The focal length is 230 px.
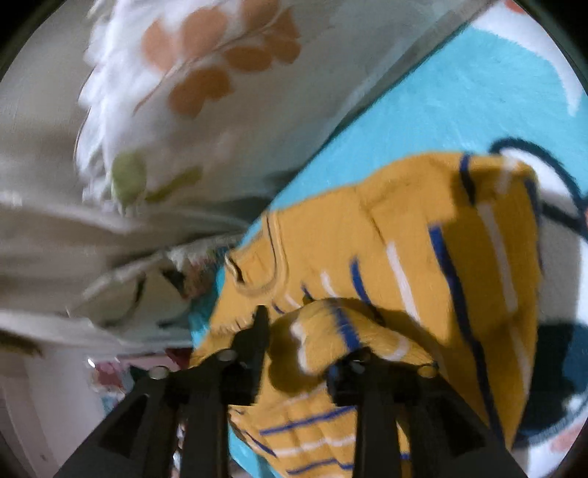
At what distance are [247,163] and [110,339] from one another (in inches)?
26.75

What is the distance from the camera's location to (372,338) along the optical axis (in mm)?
86

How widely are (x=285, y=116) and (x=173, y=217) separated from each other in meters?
0.23

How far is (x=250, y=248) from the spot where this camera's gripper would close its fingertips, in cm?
15.1

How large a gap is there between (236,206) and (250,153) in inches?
6.45

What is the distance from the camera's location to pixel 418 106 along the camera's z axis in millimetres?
103

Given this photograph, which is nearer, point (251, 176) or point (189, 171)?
point (189, 171)

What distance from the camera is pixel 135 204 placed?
0.591 feet

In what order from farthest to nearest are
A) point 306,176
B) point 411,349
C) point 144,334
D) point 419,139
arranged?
point 144,334 → point 306,176 → point 419,139 → point 411,349

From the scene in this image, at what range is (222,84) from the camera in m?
0.10

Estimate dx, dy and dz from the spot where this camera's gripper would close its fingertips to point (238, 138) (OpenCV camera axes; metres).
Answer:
(-0.039, -0.118, 0.015)

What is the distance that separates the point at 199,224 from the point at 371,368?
333mm

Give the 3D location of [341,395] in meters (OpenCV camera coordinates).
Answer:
(0.018, 0.052, 0.068)

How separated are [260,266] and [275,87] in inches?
7.03

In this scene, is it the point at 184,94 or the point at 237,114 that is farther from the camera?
the point at 237,114

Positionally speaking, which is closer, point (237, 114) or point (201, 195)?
point (237, 114)

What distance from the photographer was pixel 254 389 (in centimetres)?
6.8

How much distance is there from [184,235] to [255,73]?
0.31 metres

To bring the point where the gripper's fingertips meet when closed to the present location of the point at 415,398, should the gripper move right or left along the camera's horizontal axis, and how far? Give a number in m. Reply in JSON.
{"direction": "right", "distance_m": 0.041}

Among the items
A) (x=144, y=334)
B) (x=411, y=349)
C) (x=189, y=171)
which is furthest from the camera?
(x=144, y=334)

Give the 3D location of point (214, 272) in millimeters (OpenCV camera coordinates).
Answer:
(-138, 37, 393)

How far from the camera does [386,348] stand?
0.08m

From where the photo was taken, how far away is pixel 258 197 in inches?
10.39

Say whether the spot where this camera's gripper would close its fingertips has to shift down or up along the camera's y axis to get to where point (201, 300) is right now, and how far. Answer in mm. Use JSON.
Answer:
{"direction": "down", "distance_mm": 63}

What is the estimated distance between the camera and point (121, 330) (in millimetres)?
310

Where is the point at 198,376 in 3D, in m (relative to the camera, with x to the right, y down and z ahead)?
(-0.034, 0.045, 0.068)

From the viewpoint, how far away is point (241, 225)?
0.37 meters
